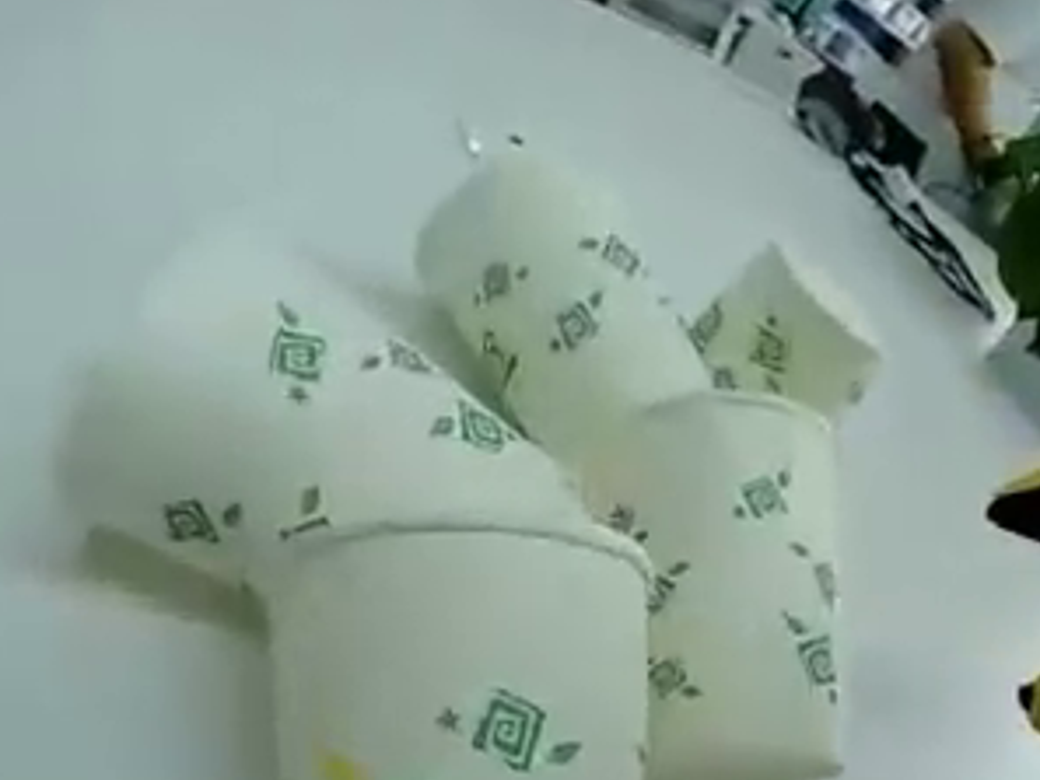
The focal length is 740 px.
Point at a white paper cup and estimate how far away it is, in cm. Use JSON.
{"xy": [534, 267], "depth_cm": 20.3}
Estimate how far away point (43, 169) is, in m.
0.224
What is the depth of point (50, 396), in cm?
17.5
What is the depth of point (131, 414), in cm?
11.9
